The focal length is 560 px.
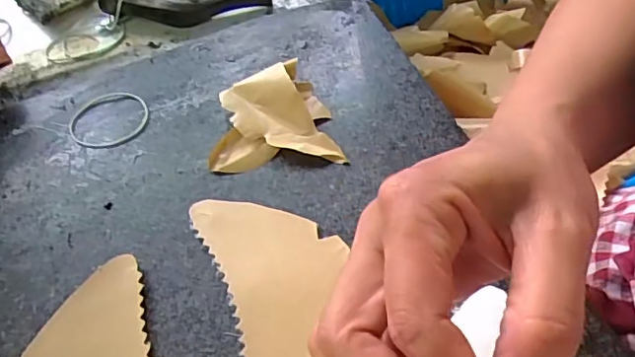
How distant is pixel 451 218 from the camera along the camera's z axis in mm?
179

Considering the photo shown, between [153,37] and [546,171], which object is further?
[153,37]

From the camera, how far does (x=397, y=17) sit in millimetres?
814

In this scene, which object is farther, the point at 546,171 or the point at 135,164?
the point at 135,164

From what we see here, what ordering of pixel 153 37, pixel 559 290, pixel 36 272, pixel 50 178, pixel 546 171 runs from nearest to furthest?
pixel 559 290 → pixel 546 171 → pixel 36 272 → pixel 50 178 → pixel 153 37

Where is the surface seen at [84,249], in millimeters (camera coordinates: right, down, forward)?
(-141, 43, 338)

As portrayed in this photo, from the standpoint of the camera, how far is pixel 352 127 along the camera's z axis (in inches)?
14.86

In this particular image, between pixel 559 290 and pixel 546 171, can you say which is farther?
pixel 546 171

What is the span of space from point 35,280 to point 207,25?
25.6 cm

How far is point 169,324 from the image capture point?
1.002 ft

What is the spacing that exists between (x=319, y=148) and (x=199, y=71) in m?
0.123

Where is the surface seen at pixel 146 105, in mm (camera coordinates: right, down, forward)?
(-124, -53, 403)

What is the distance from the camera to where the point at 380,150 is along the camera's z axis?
1.193ft

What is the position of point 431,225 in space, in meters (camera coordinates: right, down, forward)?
(0.036, 0.015, 0.177)

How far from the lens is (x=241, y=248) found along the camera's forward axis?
0.323 m

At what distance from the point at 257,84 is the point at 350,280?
0.228m

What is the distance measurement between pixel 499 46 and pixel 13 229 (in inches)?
20.64

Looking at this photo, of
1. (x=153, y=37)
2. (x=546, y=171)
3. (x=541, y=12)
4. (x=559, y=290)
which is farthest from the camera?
(x=541, y=12)

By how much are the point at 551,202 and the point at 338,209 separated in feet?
0.553

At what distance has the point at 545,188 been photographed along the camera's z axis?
18.6cm

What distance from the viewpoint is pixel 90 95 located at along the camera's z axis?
41.5 centimetres

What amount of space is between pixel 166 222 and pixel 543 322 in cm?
24.2

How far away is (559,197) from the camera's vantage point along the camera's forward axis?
187 millimetres
